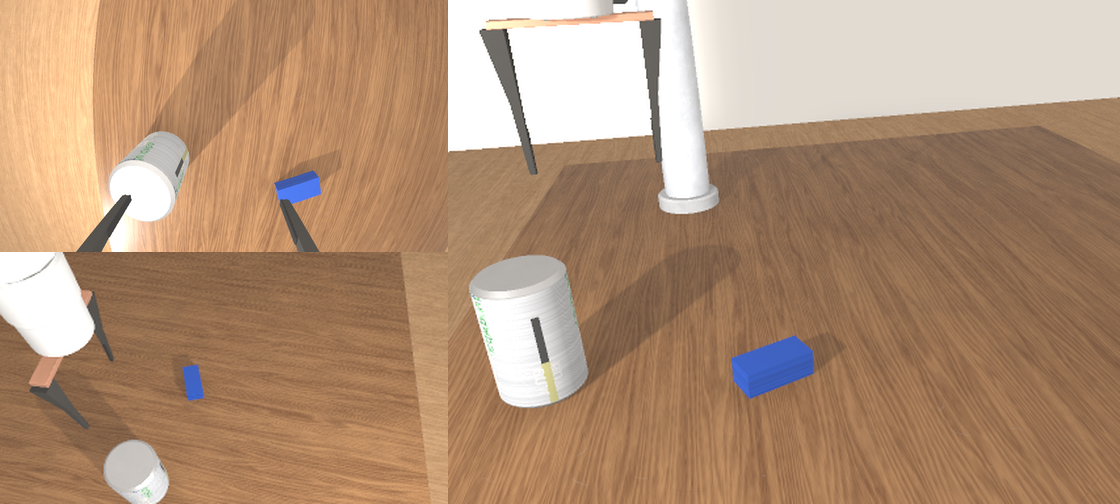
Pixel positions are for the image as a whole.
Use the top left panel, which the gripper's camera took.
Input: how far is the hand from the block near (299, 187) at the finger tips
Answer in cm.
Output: 21.1 centimeters
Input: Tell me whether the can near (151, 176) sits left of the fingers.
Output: yes
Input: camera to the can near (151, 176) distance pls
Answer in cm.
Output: 20.9 centimeters
